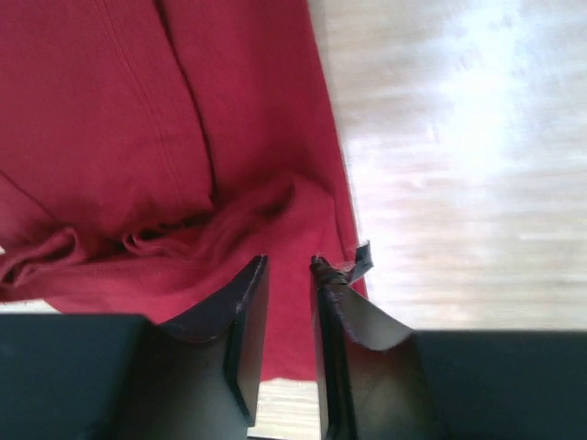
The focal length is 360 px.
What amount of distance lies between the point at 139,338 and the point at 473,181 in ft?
0.583

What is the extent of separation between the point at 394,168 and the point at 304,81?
2.44 inches

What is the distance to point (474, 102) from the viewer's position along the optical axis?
153 millimetres

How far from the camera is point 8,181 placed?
0.214m

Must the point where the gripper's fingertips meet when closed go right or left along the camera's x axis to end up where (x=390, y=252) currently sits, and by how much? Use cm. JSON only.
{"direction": "right", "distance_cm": 6.0}

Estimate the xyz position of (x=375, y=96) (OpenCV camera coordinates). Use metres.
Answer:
(0.036, -0.054, 0.158)

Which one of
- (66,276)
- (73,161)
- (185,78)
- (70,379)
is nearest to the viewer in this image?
(70,379)

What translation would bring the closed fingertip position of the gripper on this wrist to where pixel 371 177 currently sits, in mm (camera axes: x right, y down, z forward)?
(42, -40, 35)

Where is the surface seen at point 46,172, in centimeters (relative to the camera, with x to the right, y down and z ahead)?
(-14.5, -2.7, 20.7)

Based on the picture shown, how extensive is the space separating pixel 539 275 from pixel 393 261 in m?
0.085

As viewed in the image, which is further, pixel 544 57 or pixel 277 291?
pixel 277 291

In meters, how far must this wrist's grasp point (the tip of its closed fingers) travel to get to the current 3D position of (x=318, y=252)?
0.058

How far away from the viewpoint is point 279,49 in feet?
0.487

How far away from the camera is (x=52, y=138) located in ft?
0.634

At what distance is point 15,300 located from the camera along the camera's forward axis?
240 millimetres

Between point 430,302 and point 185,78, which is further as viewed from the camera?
point 430,302

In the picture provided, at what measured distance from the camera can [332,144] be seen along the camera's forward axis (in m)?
0.172

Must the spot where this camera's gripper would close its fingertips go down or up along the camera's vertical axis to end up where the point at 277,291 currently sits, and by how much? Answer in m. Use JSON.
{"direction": "down", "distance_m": 0.027}

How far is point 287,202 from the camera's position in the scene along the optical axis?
0.610 ft

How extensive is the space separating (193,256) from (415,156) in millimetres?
129

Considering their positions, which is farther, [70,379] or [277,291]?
[277,291]

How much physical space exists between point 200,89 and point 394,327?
0.451 feet

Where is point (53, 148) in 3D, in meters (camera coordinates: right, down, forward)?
(-0.133, -0.040, 0.196)

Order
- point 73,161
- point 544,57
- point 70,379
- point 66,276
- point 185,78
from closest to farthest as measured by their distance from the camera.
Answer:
point 70,379
point 544,57
point 185,78
point 73,161
point 66,276

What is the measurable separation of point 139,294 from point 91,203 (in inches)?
2.57

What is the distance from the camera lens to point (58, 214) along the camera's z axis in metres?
0.221

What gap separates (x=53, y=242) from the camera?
0.217 metres
